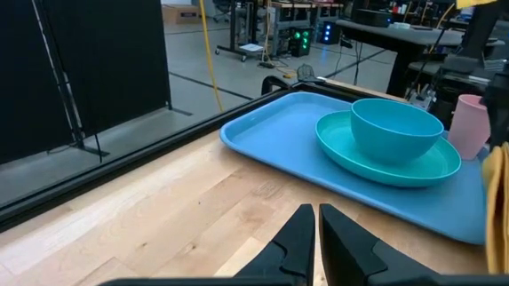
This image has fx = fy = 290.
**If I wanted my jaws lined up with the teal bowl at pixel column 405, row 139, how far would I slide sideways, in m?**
Best guess: 0.161 meters to the right.

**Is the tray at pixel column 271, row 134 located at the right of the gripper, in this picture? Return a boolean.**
False

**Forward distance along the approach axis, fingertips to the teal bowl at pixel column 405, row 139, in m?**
Roughly 0.307 meters.

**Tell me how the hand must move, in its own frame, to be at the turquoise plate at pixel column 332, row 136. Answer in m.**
Go 0.074 meters to the right, 0.081 meters down and 0.424 meters forward.

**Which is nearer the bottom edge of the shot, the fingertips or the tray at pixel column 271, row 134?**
The fingertips are nearer the bottom of the shot than the tray at pixel column 271, row 134.

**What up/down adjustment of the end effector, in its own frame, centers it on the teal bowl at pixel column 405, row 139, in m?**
The up/down offset of the teal bowl at pixel column 405, row 139 from the tool axis, in the gripper's own frame, is 0.054 meters down.

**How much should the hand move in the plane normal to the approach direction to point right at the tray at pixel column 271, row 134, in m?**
To line the gripper up with the tray at pixel column 271, row 134 in its own frame, it should move 0.040 meters to the left and 0.079 meters down.

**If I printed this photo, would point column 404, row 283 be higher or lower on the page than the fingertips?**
Point column 404, row 283 is lower in the photo.

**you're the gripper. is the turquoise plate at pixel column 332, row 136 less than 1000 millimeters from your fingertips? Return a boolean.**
True

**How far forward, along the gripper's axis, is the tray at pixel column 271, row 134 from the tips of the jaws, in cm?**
I'd say 42.9 centimeters.

